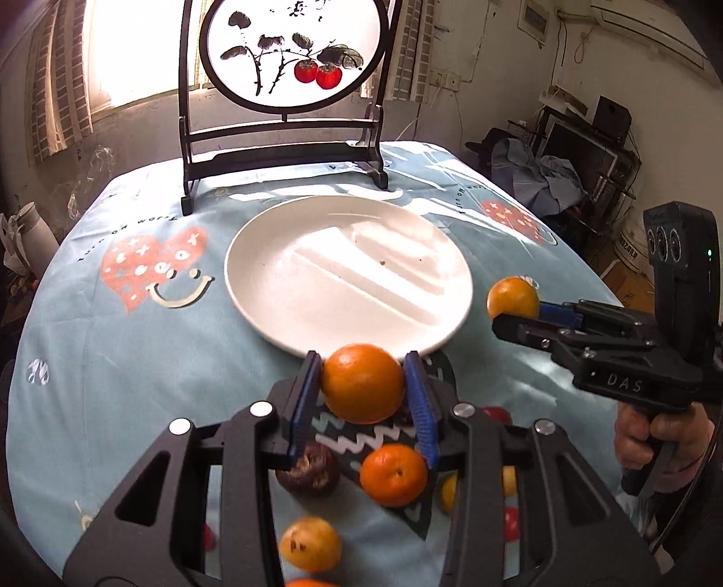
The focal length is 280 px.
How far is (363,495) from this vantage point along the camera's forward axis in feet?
0.505

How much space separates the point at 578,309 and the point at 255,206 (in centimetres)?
39.7

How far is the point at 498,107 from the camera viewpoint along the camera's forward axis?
1132mm

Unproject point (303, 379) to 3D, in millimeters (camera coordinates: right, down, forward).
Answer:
(-21, 33, 94)

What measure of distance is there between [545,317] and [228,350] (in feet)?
0.829

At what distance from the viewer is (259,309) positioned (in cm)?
23.5

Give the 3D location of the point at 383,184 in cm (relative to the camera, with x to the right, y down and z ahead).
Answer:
(4.1, -18.7, 48.6)

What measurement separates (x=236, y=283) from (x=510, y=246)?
0.381 m

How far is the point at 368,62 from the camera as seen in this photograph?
34.7 cm

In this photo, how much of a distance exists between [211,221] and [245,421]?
1.116 ft

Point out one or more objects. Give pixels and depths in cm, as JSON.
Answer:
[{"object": "white plate", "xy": [271, 316], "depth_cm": 23.8}, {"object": "orange fruit", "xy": [363, 383], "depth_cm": 10.6}]

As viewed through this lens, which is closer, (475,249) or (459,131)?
(475,249)

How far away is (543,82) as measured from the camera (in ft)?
3.313

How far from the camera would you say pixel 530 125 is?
1.193 m

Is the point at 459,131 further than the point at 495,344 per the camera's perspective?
Yes

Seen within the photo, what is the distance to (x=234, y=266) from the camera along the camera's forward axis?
0.832ft

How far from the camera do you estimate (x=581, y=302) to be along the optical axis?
16.1 centimetres

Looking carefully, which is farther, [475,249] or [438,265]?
[475,249]
